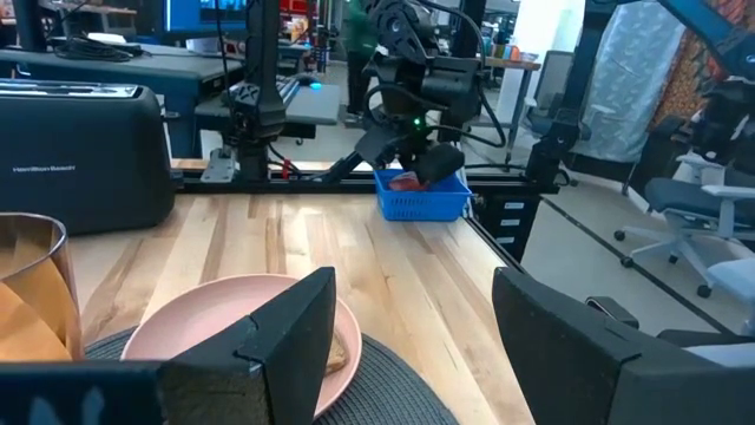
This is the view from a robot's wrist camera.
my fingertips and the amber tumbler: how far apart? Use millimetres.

Around 220 mm, I'd say.

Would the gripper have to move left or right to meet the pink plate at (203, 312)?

The answer is left.

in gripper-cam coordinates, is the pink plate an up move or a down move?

Down, in its own frame.

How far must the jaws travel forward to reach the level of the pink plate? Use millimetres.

Close to 232 mm.

